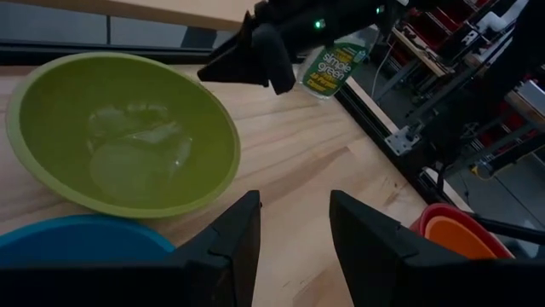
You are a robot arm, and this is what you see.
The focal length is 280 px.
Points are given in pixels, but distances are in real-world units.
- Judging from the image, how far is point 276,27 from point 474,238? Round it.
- 18 inches
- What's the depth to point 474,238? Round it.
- 18 inches
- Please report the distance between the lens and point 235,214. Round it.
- 3 inches
